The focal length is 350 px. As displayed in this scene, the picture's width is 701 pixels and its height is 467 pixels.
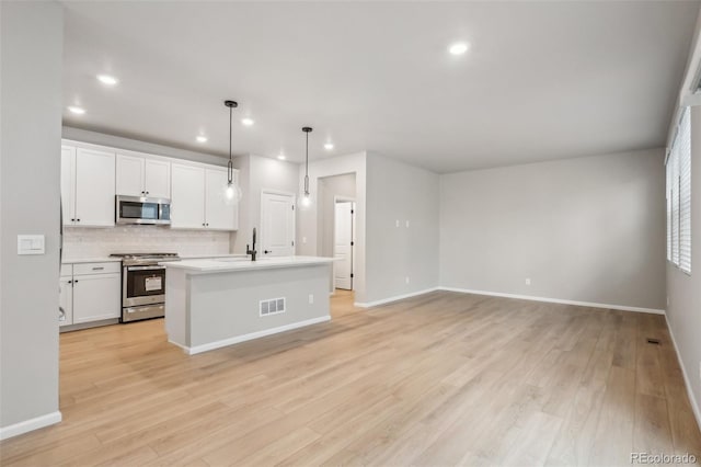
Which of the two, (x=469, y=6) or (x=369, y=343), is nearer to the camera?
(x=469, y=6)

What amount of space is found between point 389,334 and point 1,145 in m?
3.83

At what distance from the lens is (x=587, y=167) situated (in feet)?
20.3

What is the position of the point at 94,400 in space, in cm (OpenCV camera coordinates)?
(-188, 123, 258)

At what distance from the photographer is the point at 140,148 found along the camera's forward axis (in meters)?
5.45

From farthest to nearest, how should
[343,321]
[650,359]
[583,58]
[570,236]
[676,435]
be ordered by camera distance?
[570,236]
[343,321]
[650,359]
[583,58]
[676,435]

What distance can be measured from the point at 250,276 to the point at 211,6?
2.69 meters

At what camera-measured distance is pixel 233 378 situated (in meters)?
2.98

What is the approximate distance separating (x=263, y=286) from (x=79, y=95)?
285cm

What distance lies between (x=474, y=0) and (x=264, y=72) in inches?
72.7

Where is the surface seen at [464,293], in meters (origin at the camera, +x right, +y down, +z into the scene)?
(2.45, 1.28, 7.50)

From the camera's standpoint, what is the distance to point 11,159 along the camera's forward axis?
209 centimetres

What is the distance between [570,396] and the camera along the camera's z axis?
2.69m

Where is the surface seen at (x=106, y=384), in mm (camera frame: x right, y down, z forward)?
(-1998, 1235, 2875)

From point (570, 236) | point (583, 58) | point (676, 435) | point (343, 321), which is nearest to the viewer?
point (676, 435)

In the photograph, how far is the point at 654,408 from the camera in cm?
251

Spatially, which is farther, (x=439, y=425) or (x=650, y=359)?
(x=650, y=359)

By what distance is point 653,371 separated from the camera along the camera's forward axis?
3209 millimetres

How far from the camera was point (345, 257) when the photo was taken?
8.16 metres

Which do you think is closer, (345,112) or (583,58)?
(583,58)

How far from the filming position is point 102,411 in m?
2.42

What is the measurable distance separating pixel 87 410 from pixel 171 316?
5.00 ft

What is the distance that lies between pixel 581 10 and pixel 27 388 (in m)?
4.20
